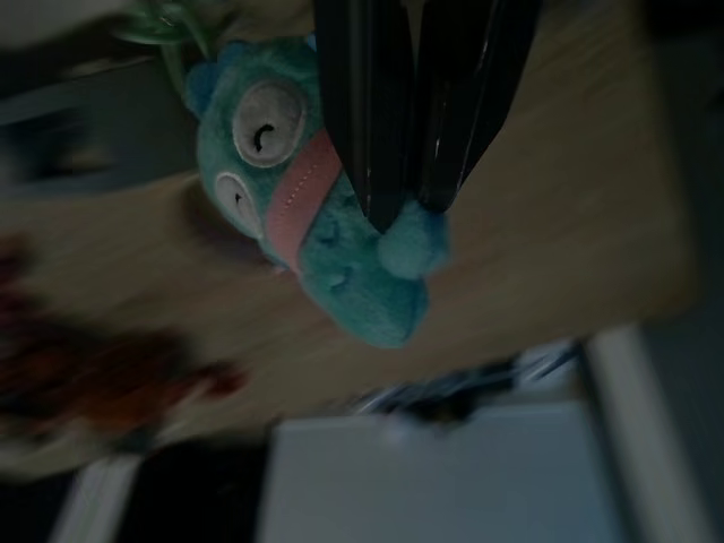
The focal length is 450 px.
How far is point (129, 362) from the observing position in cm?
41.2

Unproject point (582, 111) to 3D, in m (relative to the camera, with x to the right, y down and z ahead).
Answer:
(0.112, -0.084, 0.223)

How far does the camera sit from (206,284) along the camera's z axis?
347mm

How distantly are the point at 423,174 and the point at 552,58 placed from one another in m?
0.16

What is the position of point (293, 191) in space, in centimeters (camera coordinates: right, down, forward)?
(-1.8, -2.3, 11.7)

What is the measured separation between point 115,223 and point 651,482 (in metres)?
0.50

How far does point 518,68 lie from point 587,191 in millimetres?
232

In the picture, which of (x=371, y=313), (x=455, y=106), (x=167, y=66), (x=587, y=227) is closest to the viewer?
(x=455, y=106)

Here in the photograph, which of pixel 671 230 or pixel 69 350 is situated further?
pixel 69 350

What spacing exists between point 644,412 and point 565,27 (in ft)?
1.22

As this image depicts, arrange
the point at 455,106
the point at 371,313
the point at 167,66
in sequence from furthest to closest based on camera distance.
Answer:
the point at 167,66 > the point at 371,313 > the point at 455,106

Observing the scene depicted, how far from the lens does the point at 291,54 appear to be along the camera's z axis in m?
0.12

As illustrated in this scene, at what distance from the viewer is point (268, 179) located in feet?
0.40

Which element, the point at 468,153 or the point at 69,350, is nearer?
the point at 468,153

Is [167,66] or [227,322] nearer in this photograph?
[167,66]

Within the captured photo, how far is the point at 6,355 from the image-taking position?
1.281ft

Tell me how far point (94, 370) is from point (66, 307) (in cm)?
6.5

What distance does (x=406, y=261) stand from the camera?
0.333ft

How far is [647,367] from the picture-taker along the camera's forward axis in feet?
1.35

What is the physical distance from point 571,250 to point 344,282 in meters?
0.25

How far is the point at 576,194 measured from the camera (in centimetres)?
27.1

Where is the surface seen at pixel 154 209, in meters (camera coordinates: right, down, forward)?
(-0.131, -0.043, 0.282)

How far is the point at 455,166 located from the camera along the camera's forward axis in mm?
79
